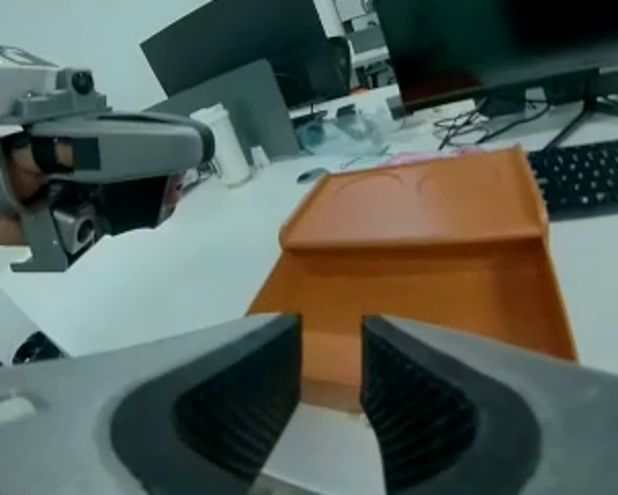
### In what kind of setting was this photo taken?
An office or lab workspace.

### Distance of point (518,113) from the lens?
47.6 centimetres

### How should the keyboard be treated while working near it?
Avoid bumping it or pressing its keys.

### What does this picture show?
A gripper's two dark jaws point toward an open orange container on a white desk, with monitors, a keyboard and another gripper-like device nearby.

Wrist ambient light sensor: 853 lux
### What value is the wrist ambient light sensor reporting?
853 lux

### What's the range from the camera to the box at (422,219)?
27.8 centimetres

